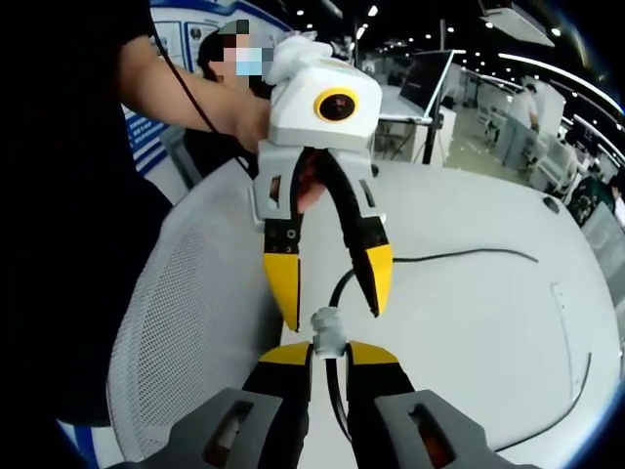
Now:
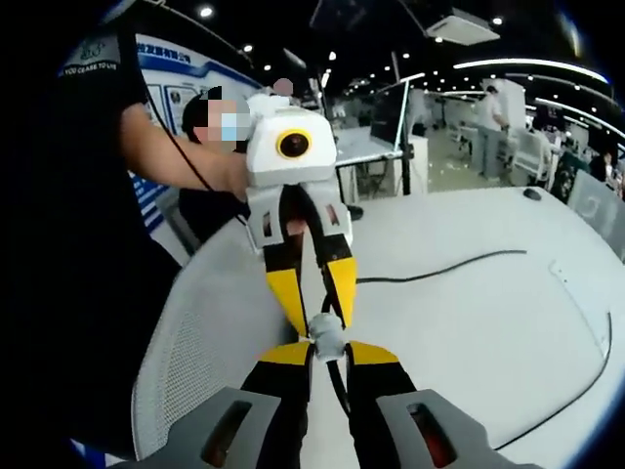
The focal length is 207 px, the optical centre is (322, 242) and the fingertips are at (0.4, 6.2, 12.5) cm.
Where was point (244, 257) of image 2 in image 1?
[241, 205]
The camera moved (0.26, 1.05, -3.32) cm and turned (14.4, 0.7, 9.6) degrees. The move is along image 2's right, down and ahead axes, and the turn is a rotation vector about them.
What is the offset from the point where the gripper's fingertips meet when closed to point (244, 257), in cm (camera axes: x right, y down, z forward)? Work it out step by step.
Same point in image 1: (241, 205)
Lens distortion: too large to triangulate
Estimated depth ≈ 33.9 cm
Right of the camera ≈ -13.4 cm
Down from the camera ≈ 2.6 cm
From the fingertips = (right, down, depth) - fingertips = (-13.4, 2.6, 33.9) - (0.4, 6.2, 12.5) = (-13.8, -3.6, 21.4) cm
Would the fingertips close on that exact spot? no
